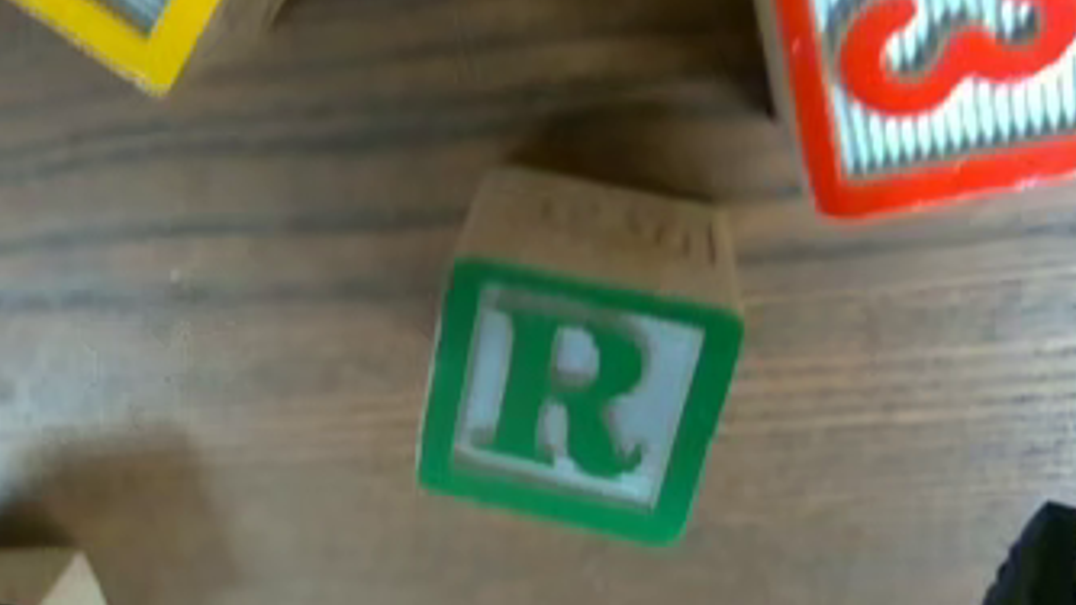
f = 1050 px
Could you tell me the width of the cube @ column 587, row 352?
I'd say 29 millimeters.

